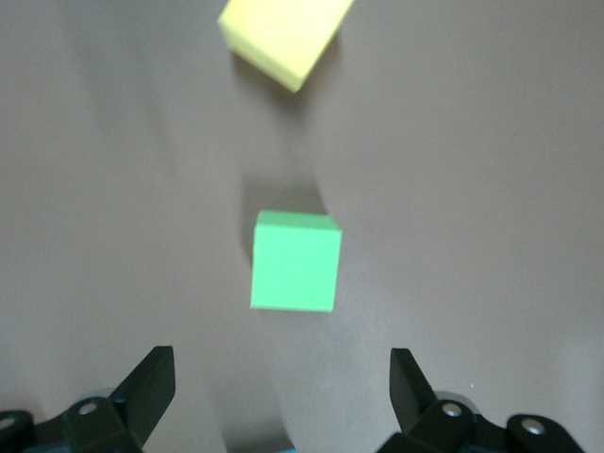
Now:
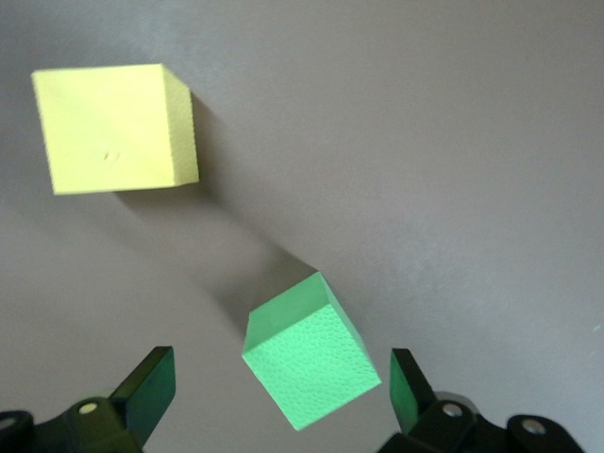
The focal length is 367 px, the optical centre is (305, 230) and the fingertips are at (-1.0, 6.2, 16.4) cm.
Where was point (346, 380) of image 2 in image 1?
[311, 293]
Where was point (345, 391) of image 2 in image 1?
[305, 300]
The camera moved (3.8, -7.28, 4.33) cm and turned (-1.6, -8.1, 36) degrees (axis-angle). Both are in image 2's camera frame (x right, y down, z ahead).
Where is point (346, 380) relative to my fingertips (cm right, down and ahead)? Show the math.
Same point in image 1: (311, 293)
Lens distortion: small
Corrected for the turn = (311, 293) rotated by (1.6, 8.1, -36) degrees = (393, 253)
Parallax in y = 253 - 380 = -127 px
Pixels from centre = 253 - 230 = 23 px
Depth = (focal length × move down - pixels from centre × move ahead) / parallax = (367 × (-7.28) - 23 × 4.33) / (-127) = (-2671.76 - 99.59) / (-127) = -2771.35 / (-127) = 21.8 cm
Right of the camera = (x - centre x) × depth / focal length = (346 - 305) × 21.8 / 367 = 2.4 cm
Down from the camera = (y - centre y) × depth / focal length = (380 - 230) × 21.8 / 367 = 8.9 cm
Offset = (right, down, depth) - fingertips = (2.4, 8.9, 21.8) - (-1.0, 6.2, 16.4) = (3.4, 2.7, 5.4) cm
Between the fingers? no
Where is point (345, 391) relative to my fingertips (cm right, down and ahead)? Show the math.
Same point in image 1: (305, 300)
Lens distortion: small
Corrected for the turn = (305, 300) rotated by (1.6, 8.1, -36) degrees = (393, 262)
Parallax in y = 262 - 391 = -129 px
Pixels from centre = 262 - 230 = 32 px
Depth = (focal length × move down - pixels from centre × move ahead) / parallax = (367 × (-7.28) - 32 × 4.33) / (-129) = (-2671.76 - 138.56) / (-129) = -2810.32 / (-129) = 21.8 cm
Right of the camera = (x - centre x) × depth / focal length = (345 - 305) × 21.8 / 367 = 2.4 cm
Down from the camera = (y - centre y) × depth / focal length = (391 - 230) × 21.8 / 367 = 9.6 cm
Offset = (right, down, depth) - fingertips = (2.4, 9.6, 21.8) - (-1.0, 6.2, 16.4) = (3.4, 3.4, 5.4) cm
Between the fingers? no
